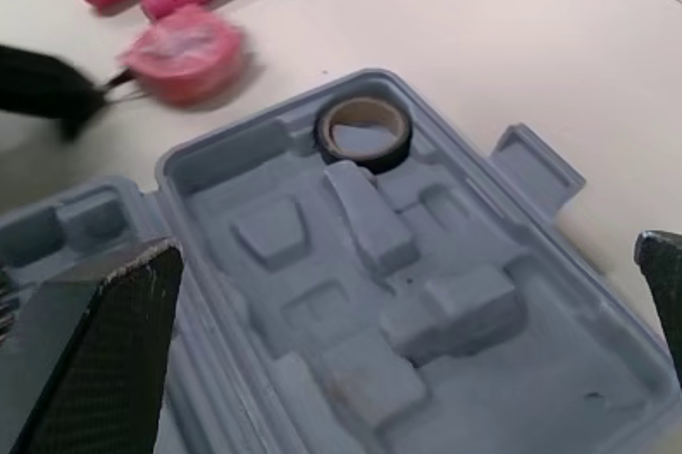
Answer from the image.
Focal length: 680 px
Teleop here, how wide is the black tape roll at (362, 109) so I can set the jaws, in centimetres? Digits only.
4.4
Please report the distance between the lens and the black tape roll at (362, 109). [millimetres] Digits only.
311
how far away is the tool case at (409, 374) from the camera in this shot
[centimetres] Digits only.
22.5
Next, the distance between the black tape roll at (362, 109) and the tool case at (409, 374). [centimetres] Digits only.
13.3
